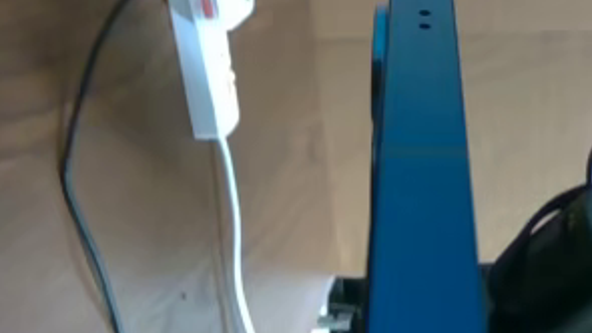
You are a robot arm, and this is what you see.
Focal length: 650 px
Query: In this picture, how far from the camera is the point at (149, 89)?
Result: About 21.4 inches from the camera.
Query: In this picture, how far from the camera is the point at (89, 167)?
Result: About 18.4 inches from the camera.
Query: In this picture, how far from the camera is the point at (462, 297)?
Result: About 2.8 inches from the camera.
